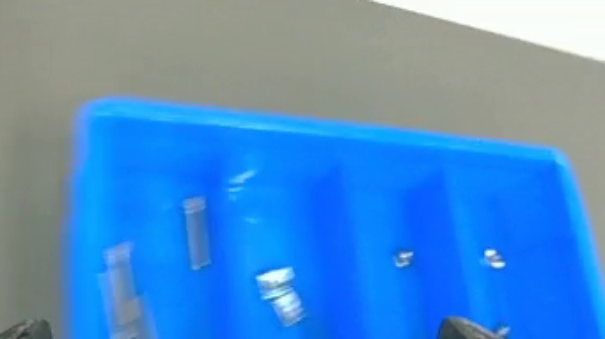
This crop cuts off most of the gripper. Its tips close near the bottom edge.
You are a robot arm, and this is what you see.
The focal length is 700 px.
Distance, please: fingertips to the blue tray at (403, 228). 39.8cm
